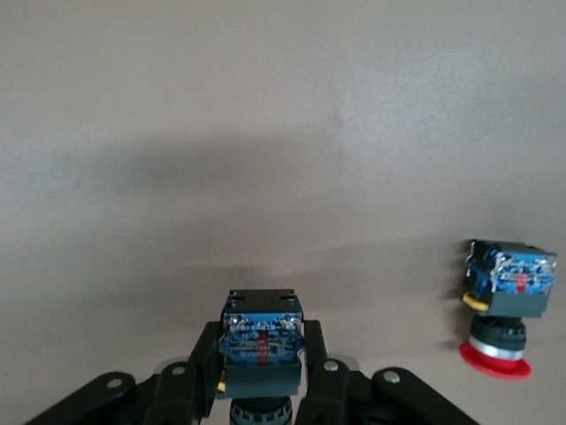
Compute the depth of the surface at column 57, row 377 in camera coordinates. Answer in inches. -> About 9.4in
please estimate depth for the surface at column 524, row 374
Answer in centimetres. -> About 19.7cm
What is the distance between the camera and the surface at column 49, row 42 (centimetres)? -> About 19.5cm
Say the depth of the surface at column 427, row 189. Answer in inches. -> About 8.3in
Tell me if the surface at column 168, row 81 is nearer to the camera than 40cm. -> Yes
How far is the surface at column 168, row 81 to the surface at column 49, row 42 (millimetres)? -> About 71mm
